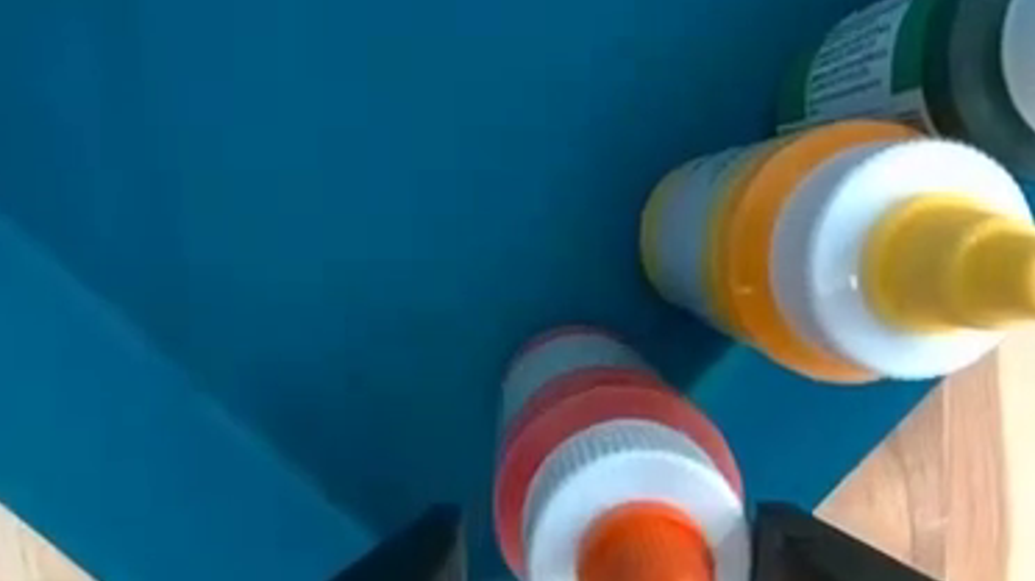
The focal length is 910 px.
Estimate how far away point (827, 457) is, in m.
0.17
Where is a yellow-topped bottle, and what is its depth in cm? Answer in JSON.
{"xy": [844, 237], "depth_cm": 9.9}
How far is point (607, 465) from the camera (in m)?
0.10
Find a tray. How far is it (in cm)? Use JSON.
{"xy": [165, 170], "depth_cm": 18.9}
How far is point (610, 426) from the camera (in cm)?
10.9
